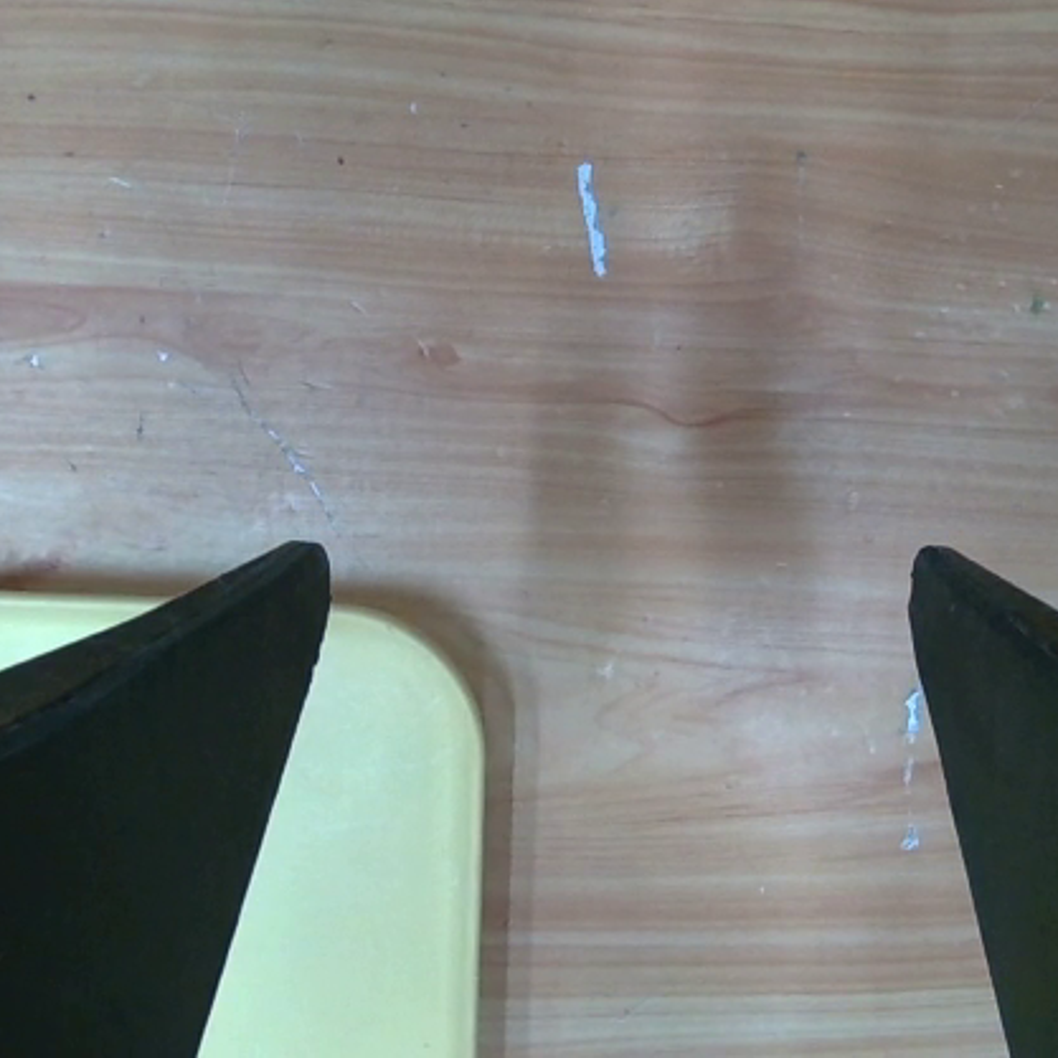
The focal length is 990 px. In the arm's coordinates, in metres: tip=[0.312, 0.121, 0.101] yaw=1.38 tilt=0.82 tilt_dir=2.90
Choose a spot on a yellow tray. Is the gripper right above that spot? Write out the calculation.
Yellow tray: at (351, 962)
Where the gripper would land: (612, 507)
Gap right in the image ≈ -0.064 m
Gap up in the image ≈ -0.111 m
Image right, in the arm's axes = (cos(yaw), sin(yaw)) = (cos(1.38), sin(1.38)) = (0.190, 0.982)
Image up, in the arm's axes = (-sin(yaw), cos(yaw)) = (-0.982, 0.190)
Move = gap right × image right + gap up × image up = -0.064 × (0.190, 0.982) + (-0.111) × (-0.982, 0.190) = (0.097, -0.084) m
New position = tip + move = (0.312, 0.121) + (0.097, -0.084) = (0.409, 0.037) m
Length of the move = √(0.097² + (-0.084)²) = 0.128 m
Lined up (within 0.02 m)? 0.128 ≥ 0.02, so no
